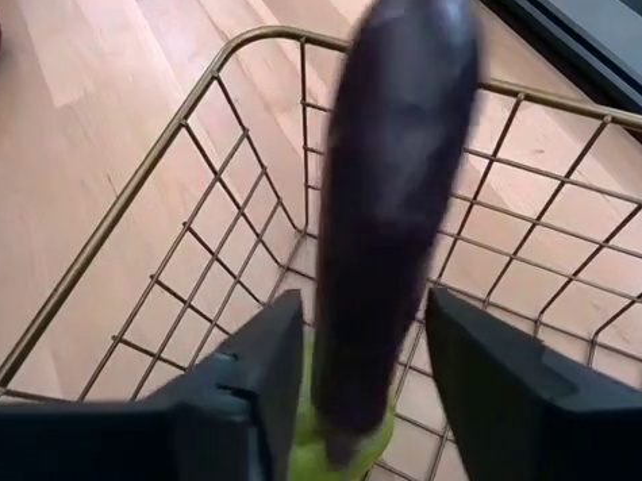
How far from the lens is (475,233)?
26.2 centimetres

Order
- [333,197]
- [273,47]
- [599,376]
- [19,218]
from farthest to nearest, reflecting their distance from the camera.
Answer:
[273,47], [19,218], [333,197], [599,376]

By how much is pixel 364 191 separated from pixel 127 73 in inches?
12.75

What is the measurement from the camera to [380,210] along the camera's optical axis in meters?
0.081

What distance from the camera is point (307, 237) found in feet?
0.885

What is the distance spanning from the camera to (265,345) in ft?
0.246

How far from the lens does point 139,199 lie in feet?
0.948

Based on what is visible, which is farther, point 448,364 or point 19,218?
point 19,218

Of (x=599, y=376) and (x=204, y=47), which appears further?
(x=204, y=47)

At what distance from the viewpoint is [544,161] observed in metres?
0.278

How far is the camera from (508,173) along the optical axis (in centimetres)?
27.6

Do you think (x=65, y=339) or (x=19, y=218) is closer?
(x=65, y=339)

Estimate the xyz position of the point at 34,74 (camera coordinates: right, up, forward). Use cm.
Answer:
(-22.9, 13.2, 34.4)

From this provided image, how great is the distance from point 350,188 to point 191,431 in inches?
2.12

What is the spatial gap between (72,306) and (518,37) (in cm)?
35.6

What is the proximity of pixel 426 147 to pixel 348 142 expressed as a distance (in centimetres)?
1.4

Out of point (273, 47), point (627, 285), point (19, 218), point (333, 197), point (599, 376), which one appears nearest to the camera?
point (599, 376)

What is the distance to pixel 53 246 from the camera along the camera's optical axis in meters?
0.279

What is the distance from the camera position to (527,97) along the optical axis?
5.94 inches

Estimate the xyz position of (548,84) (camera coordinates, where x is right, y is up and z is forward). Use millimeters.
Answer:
(156, 108, 300)

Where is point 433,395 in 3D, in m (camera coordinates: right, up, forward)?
(0.058, -0.080, 0.227)

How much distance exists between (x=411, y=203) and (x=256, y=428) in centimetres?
4.6

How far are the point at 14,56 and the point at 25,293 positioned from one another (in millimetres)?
216
